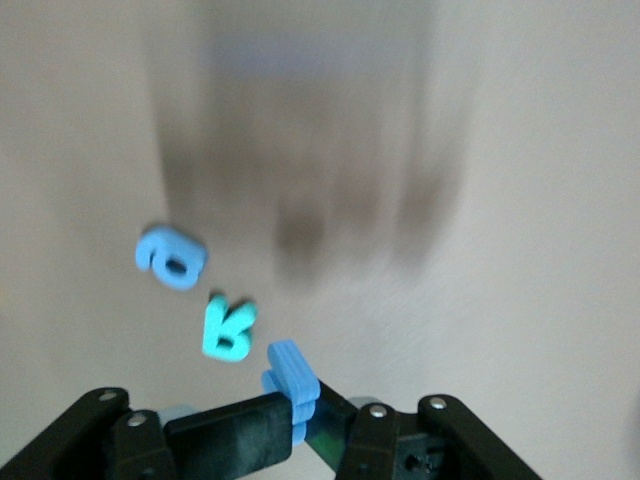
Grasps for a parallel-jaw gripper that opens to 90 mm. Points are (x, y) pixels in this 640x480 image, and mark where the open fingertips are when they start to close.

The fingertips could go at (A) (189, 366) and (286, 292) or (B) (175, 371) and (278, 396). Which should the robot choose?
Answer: A

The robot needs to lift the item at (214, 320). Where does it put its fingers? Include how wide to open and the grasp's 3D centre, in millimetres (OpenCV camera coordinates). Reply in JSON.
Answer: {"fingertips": [[184, 362], [281, 287]], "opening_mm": 81, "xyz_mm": [-50, 45, 208]}

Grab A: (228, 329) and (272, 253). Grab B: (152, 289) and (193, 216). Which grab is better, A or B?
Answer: B

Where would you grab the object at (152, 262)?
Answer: [[160, 286], [187, 223]]

